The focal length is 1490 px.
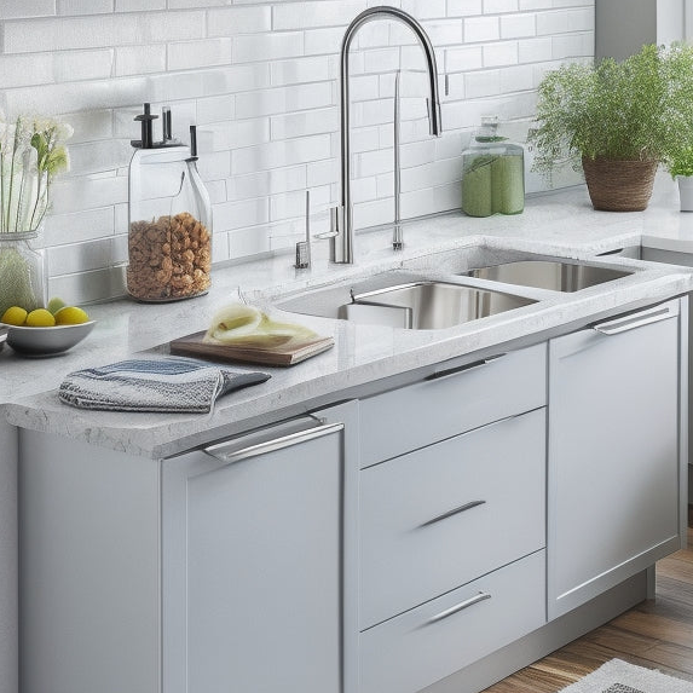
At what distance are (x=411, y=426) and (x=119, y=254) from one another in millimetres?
893

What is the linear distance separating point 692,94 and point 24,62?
2.03 meters

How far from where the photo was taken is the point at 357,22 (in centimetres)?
356

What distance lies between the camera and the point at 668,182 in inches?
190

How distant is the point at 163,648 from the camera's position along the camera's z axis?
2.51 m

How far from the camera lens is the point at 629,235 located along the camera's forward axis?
410 centimetres

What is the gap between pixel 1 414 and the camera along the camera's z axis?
258cm

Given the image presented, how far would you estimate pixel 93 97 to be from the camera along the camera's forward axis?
3314mm

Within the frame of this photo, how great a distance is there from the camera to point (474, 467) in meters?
3.17

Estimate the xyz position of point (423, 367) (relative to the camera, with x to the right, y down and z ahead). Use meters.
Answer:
(0.16, 0.04, 3.00)

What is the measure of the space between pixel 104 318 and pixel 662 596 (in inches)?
67.1

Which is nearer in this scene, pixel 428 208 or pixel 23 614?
pixel 23 614

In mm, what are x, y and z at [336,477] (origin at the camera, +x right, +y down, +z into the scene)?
(-18, 249, 2836)

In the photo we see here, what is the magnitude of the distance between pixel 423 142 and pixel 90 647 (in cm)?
211

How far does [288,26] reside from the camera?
3.77 meters

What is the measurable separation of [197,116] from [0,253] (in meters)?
0.77

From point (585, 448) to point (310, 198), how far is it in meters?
1.00

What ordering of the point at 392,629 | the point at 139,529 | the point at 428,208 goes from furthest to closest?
the point at 428,208
the point at 392,629
the point at 139,529

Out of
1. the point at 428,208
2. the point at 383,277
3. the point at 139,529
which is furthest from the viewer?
the point at 428,208

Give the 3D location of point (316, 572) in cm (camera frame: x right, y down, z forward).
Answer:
(-6, 43, 282)

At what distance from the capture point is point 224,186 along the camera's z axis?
368 cm

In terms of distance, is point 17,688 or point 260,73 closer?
point 17,688

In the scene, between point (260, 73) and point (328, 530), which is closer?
point (328, 530)
